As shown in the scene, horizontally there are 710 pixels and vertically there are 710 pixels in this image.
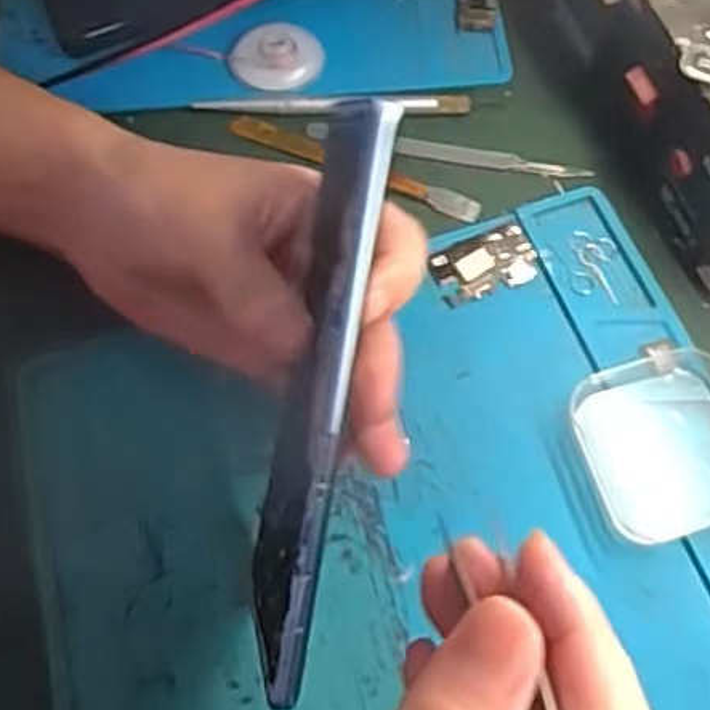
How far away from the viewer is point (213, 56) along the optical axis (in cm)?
43.9

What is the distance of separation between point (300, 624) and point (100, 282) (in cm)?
14.3

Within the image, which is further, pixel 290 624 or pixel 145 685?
pixel 145 685

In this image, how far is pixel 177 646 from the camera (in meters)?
0.324

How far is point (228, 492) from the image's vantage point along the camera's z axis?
0.347m

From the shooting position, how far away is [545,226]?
384mm

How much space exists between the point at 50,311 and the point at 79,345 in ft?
0.071

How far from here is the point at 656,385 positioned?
34.5 cm

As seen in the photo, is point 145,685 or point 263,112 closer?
point 145,685

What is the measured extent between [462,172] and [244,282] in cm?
16.1

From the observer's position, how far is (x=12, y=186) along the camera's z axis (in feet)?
1.136

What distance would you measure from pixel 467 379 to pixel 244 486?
9.0 cm

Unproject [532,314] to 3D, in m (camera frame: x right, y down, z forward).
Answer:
(0.073, -0.017, 0.368)

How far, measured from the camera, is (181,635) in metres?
0.325

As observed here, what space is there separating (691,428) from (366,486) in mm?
123

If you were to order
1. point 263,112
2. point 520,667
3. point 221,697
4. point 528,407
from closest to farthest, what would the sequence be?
point 520,667, point 221,697, point 528,407, point 263,112

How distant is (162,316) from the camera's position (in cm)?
33.2

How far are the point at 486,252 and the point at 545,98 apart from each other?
0.091 m

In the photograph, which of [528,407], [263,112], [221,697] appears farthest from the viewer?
[263,112]

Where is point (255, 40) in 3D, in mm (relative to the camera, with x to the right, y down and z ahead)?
(-48, -152, 432)

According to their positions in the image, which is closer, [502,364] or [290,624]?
[290,624]

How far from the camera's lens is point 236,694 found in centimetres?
31.7

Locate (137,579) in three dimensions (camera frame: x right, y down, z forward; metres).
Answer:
(-0.070, 0.072, 0.335)
